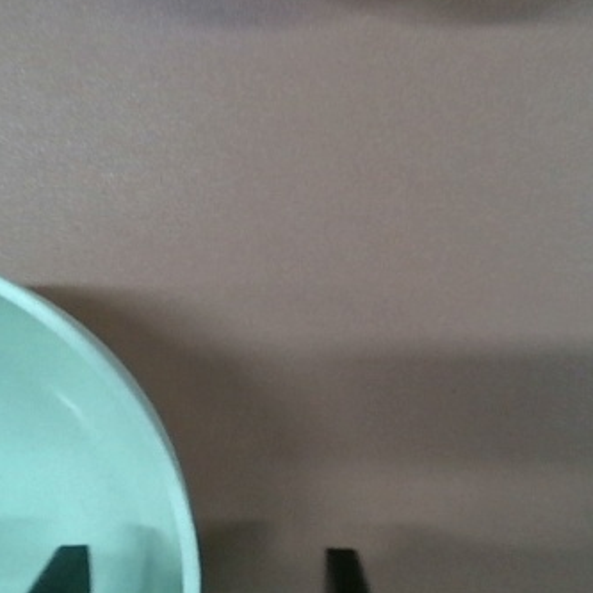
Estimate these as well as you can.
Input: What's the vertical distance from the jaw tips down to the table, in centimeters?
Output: 2.6 centimetres.
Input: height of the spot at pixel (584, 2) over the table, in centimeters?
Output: 0.0 centimetres.
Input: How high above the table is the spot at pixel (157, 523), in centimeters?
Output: 1.9 centimetres.
